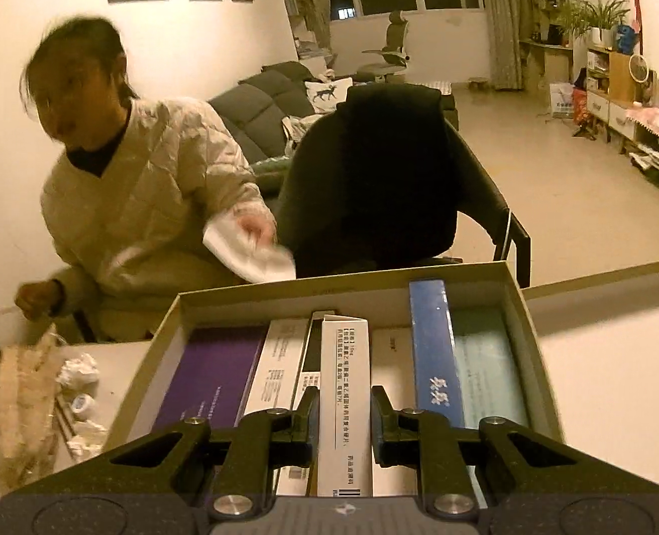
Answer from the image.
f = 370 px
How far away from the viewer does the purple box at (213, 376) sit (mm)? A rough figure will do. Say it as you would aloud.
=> Two hundred thirty-four millimetres
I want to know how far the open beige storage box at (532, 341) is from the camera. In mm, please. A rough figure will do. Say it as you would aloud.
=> One hundred eighty-one millimetres
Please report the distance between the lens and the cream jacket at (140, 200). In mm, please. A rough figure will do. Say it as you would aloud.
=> Five hundred eighty-nine millimetres
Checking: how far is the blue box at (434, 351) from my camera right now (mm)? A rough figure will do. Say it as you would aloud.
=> One hundred eighty-three millimetres
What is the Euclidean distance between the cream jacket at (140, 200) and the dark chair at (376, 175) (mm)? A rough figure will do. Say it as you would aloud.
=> Four hundred seventy-six millimetres
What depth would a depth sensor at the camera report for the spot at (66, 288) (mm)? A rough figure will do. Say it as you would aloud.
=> Six hundred one millimetres
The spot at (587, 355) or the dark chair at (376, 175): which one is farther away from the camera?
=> The dark chair at (376, 175)
